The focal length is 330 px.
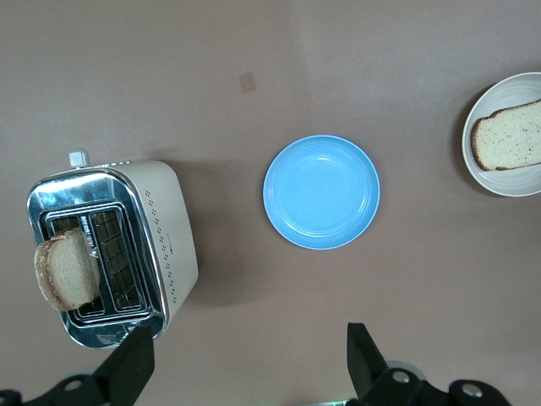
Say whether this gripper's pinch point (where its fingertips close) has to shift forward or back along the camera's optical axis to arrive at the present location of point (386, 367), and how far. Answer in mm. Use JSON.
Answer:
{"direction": "back", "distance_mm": 49}

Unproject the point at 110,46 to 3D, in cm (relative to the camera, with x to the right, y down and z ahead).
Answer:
(-27.5, -26.9, 54.7)

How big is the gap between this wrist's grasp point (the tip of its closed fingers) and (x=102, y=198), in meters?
0.326

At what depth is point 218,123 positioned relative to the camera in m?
0.566

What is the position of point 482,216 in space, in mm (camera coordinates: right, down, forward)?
(376, 19, 584)

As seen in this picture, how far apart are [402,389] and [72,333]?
0.490 metres

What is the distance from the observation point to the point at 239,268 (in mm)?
618

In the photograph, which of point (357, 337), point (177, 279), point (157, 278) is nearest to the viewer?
point (357, 337)

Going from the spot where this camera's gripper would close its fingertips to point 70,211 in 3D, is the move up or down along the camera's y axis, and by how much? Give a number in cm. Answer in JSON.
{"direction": "up", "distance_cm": 5.5}

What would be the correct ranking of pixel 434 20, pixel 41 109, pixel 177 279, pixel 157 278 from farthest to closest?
1. pixel 41 109
2. pixel 434 20
3. pixel 177 279
4. pixel 157 278

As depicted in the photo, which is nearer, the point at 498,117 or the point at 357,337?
the point at 357,337

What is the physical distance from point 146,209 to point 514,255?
0.637 m

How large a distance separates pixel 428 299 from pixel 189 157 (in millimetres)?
518

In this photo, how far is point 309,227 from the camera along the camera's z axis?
58.9 centimetres

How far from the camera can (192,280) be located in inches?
22.24

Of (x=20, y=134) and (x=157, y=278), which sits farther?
(x=20, y=134)

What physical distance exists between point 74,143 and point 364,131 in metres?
0.513

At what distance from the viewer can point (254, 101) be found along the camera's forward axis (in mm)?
558

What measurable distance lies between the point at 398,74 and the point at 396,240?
0.944 feet

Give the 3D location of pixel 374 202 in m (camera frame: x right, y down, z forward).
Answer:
(0.175, -0.007, 0.565)

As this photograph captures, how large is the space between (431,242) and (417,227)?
0.039 meters

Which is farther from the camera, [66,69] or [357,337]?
[66,69]

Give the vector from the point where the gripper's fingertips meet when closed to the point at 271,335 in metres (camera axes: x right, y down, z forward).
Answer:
(0.007, 0.192, 0.480)

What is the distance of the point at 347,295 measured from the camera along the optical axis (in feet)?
2.040

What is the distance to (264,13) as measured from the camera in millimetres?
530

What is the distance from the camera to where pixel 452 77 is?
540mm

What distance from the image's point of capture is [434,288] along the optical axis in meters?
0.613
